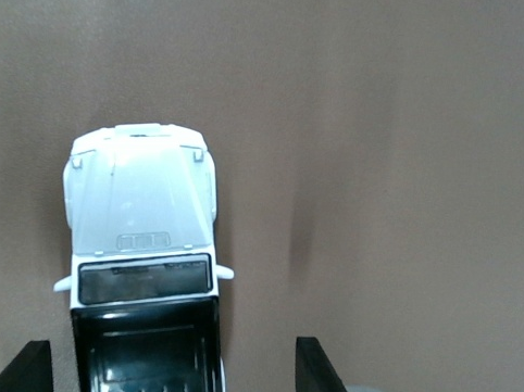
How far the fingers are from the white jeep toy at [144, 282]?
51 millimetres
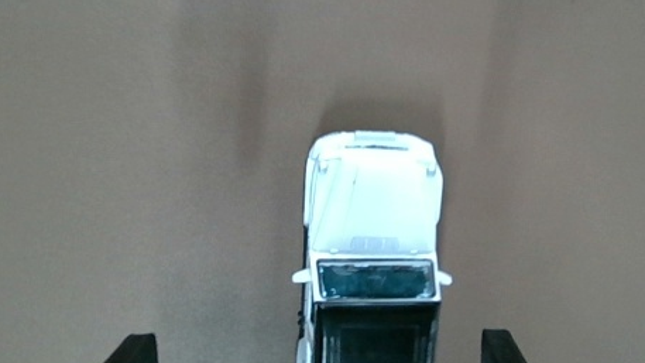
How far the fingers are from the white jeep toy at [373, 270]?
36 millimetres
